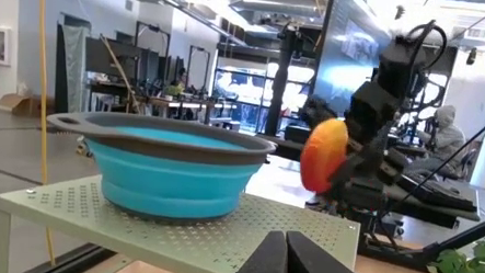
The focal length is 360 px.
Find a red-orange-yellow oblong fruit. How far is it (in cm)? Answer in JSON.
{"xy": [324, 151], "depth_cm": 49.6}
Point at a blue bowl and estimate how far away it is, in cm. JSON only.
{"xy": [177, 166], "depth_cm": 28.8}
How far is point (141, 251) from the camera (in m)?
0.27
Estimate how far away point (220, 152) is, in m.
0.29
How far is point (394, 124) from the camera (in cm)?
51.8
